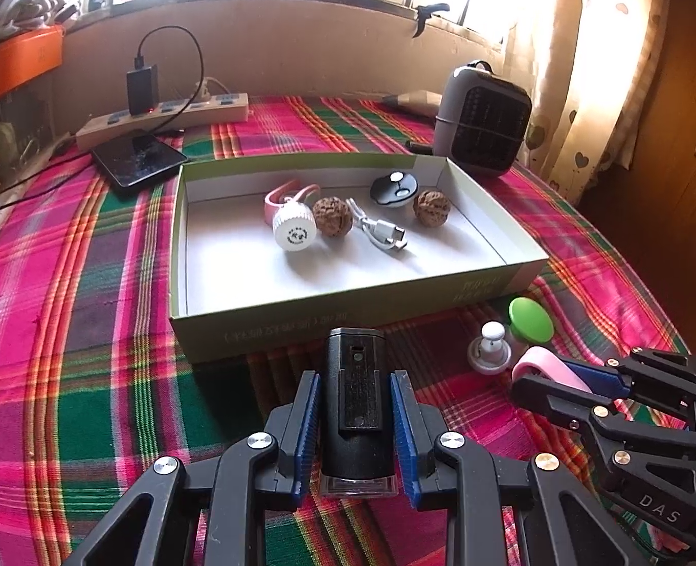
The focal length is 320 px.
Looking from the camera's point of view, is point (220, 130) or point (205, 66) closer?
point (220, 130)

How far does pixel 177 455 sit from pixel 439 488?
109mm

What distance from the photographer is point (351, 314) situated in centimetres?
15.2

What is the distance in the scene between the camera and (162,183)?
0.778ft

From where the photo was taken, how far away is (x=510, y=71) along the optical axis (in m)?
0.460

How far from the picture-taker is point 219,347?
134 millimetres

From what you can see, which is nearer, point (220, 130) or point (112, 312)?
point (112, 312)

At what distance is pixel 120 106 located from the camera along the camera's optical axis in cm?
37.6

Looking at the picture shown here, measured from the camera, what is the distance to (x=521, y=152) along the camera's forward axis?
0.493m

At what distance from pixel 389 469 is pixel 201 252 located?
0.166m

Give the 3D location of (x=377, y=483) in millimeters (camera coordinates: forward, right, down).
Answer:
(88, 9, 65)

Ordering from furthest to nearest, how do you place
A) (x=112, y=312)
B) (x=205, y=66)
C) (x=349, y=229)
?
(x=205, y=66) → (x=349, y=229) → (x=112, y=312)

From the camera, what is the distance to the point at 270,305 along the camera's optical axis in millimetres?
126

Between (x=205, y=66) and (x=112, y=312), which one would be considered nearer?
(x=112, y=312)

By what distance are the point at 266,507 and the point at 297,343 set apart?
0.095m

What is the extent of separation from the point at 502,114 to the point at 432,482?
14.75 inches

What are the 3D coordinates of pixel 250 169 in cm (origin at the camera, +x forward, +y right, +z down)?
(22.3, -7.4, -8.8)

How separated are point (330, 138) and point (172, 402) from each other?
0.332 metres

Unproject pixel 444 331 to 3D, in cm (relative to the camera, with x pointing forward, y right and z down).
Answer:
(17.9, 5.7, 2.9)

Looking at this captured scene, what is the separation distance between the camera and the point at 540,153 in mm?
473

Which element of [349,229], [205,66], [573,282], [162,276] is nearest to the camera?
[162,276]

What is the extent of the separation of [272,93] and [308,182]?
0.373m

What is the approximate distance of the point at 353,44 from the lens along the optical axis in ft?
1.543
